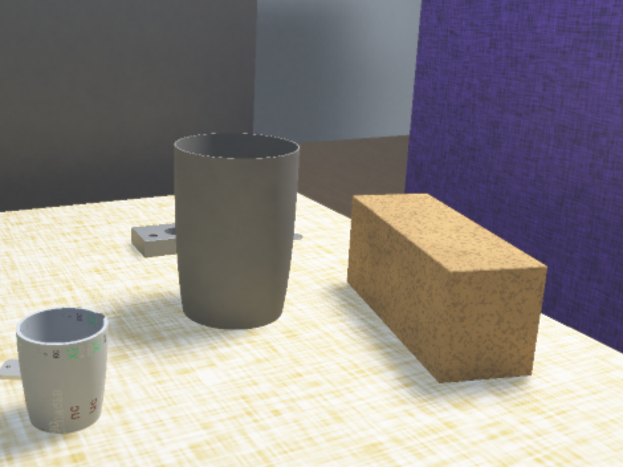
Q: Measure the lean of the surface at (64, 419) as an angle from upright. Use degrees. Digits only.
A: 8
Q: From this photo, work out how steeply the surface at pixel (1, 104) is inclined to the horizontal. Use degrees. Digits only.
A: 90
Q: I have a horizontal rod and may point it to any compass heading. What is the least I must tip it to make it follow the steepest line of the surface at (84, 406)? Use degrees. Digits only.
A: 83
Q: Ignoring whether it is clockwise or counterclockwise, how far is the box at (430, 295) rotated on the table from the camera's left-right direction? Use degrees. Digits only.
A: 73
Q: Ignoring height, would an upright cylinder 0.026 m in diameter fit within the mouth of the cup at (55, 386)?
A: yep
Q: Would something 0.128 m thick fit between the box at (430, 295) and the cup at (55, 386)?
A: yep
